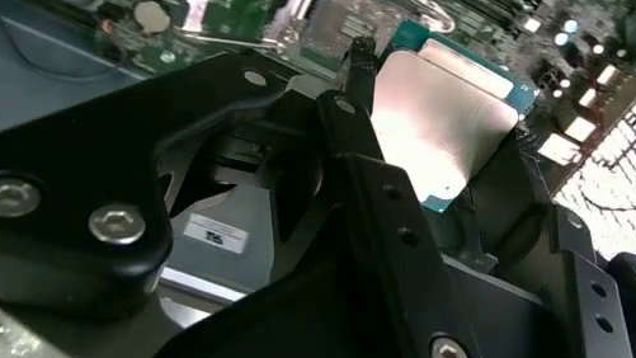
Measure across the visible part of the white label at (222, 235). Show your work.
Physical span: about 3.0 cm
Endpoints: (188, 223), (245, 244)
Span in the image = sqrt((245 - 188)^2 + (244 - 223)^2) = 61 px
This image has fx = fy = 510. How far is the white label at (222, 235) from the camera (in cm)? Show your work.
Distance from the camera = focal length * physical span / span in the image = 510 * 3.0 / 61 = 25.1 cm
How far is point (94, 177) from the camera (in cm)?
6.8
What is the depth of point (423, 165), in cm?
15.3
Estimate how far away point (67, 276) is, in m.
0.06
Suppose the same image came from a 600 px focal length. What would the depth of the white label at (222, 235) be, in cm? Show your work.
Distance from the camera = focal length * physical span / span in the image = 600 * 3.0 / 61 = 29.5 cm
